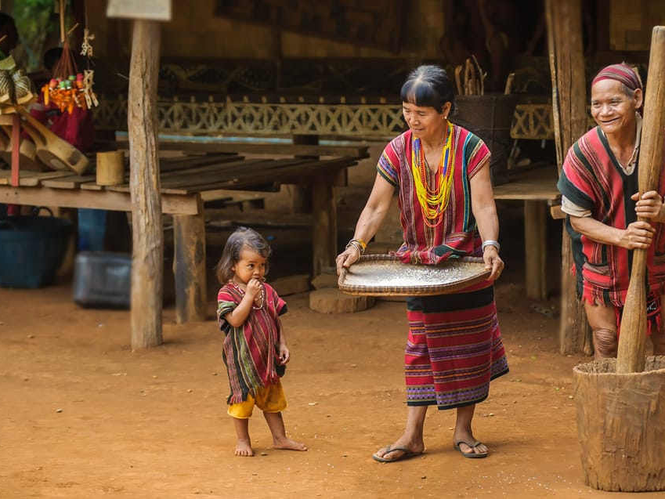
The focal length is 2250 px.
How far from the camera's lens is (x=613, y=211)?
904 cm

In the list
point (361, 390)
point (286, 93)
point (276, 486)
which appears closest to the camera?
point (276, 486)

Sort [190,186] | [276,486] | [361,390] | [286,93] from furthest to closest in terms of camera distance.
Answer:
1. [286,93]
2. [190,186]
3. [361,390]
4. [276,486]

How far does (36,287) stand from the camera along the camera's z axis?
20124 mm

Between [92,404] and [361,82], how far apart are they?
758cm

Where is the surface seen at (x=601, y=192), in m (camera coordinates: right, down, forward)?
(1.09, -0.23, 9.05)

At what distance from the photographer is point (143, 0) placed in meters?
5.20

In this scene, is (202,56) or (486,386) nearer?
(486,386)

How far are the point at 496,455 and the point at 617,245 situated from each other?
1.72 meters

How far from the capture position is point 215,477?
9.88 metres

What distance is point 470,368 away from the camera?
32.7 ft

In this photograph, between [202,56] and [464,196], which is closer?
[464,196]

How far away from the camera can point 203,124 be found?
20.9 meters

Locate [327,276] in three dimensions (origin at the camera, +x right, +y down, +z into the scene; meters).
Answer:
(-0.05, 0.22, 18.88)

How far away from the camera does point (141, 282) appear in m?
15.9

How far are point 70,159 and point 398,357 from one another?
13.3ft

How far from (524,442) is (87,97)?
20.9ft

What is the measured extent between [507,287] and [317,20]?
11.6ft

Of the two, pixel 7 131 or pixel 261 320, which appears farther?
pixel 7 131

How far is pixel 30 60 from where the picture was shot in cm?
3934

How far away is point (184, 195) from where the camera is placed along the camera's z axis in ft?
54.9

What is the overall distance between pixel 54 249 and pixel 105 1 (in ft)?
10.2

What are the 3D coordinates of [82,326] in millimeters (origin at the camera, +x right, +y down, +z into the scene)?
(-1943, 597, 17522)
